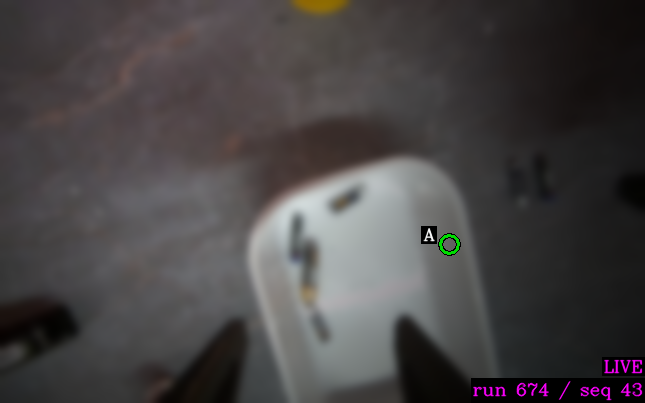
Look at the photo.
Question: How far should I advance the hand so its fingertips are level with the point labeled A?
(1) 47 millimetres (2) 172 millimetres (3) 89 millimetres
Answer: 3

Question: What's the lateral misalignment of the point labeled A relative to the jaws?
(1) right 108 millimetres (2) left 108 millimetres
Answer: 1

